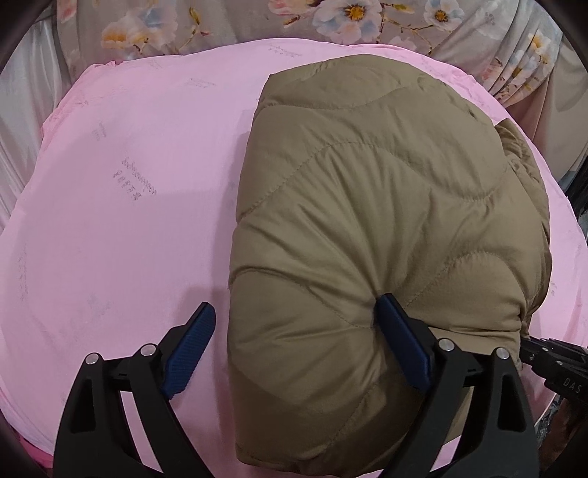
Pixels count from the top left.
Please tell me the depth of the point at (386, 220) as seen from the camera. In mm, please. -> About 104 mm.
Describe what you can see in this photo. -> A puffy, shiny olive-brown item with stitched seams lies on a pale pink surface that has faint writing on it. Fabric with a floral print hangs or lies along the top of the view. Black gripper parts with dark blue pads reach in from the bottom.
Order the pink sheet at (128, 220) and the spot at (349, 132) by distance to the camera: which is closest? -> The spot at (349, 132).
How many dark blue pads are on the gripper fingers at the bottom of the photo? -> Two
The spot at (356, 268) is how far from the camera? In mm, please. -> About 104 mm.
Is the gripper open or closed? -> Open
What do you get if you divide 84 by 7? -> Dividing 84 by 7 gives 12.
